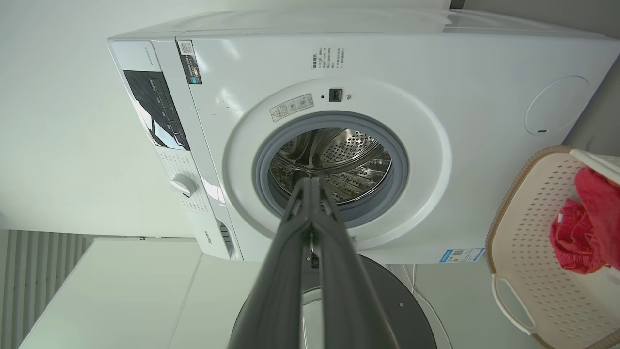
Tell me the distance from the viewpoint to the spot at 393,213. (in centimetres) Roughly is fine. Return JSON.
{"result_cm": 60}

Can you measure the spot at 541,286 to the spot at 259,38, in centimetres? Roughly is fine. Return JSON.
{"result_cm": 68}

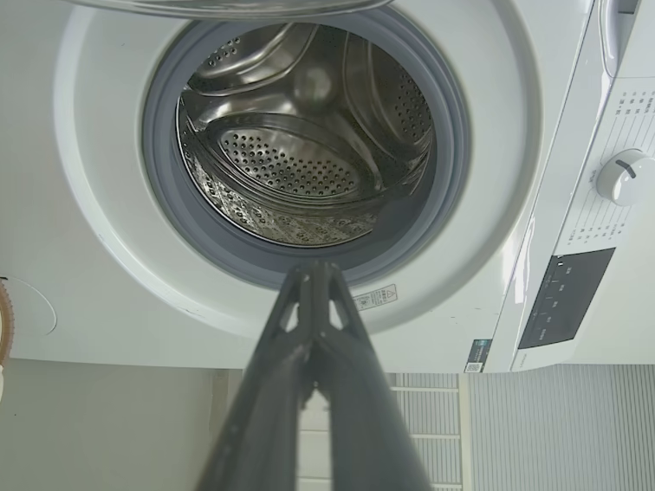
Tell me the distance from the viewpoint to the spot at 113,104. (in centimetres) Roughly is fine. Return JSON.
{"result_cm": 43}

Can you measure the spot at 19,278 to the spot at 89,274, in centimetres? Roughly is fine. Return JSON.
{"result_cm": 10}

